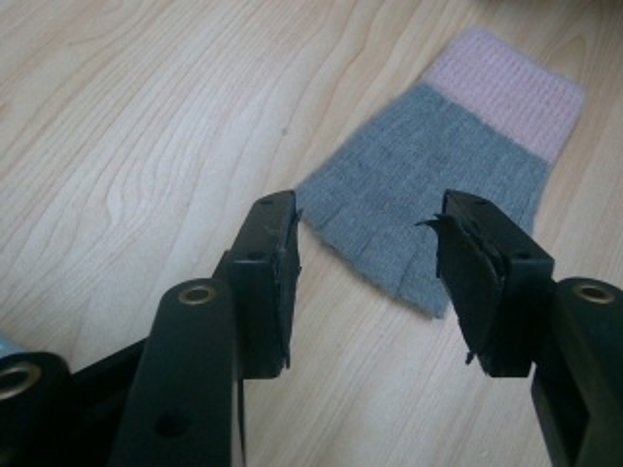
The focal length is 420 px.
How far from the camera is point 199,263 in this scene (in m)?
0.201

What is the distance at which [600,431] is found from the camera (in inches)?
2.09

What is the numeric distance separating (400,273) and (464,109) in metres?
0.103

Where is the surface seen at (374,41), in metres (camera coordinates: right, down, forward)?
(0.037, -0.113, 0.246)

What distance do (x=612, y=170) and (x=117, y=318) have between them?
0.273 meters

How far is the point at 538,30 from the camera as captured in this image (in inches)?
10.17

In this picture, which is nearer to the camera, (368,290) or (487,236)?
(487,236)

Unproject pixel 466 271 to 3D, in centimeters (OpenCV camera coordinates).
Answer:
(3.5, 0.9, 9.4)

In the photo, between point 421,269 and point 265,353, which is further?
point 421,269

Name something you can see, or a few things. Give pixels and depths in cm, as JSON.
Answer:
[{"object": "glove", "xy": [433, 176], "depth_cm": 22.0}]

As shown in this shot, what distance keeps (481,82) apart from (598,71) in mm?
83

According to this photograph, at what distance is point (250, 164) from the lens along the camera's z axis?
217mm

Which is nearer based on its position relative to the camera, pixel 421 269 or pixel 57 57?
pixel 421 269

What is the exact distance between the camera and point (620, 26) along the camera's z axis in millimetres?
265

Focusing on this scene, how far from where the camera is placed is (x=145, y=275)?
0.198 metres

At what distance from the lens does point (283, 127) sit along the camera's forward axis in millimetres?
225

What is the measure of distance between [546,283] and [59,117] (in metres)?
0.231

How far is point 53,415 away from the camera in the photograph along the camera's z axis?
0.058m
